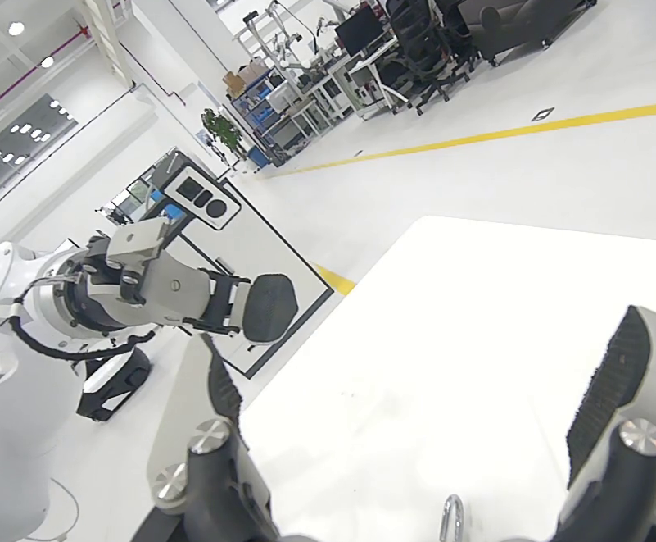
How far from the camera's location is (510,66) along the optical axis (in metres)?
3.88

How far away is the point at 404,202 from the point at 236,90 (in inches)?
178.68

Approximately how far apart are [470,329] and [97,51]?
8311 mm

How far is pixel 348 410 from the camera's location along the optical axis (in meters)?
0.52

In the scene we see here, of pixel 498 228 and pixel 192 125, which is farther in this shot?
pixel 192 125

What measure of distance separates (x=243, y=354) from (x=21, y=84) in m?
6.70

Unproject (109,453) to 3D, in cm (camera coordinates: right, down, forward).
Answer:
(-181.1, 150.0, 328.4)

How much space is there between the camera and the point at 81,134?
6.74 meters

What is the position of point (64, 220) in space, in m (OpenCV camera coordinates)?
(-4.166, -0.800, 6.766)

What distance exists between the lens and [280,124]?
22.860ft

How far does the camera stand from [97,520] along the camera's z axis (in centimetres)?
256.4

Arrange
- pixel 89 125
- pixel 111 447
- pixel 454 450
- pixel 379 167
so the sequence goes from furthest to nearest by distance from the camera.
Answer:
pixel 89 125, pixel 379 167, pixel 111 447, pixel 454 450

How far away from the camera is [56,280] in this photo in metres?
0.33

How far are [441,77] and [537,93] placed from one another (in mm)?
2518

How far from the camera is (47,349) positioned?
360 millimetres

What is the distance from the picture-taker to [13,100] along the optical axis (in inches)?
258.96

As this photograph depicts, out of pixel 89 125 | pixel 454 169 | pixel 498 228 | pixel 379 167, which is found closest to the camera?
pixel 498 228

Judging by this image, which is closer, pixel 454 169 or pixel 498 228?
pixel 498 228

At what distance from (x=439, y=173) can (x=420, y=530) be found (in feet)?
9.82

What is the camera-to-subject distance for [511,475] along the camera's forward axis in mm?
297

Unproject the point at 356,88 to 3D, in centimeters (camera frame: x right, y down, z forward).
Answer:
(49.5, -291.8, 648.5)

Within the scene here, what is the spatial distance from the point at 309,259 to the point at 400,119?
283.4cm

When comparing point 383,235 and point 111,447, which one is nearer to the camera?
point 383,235
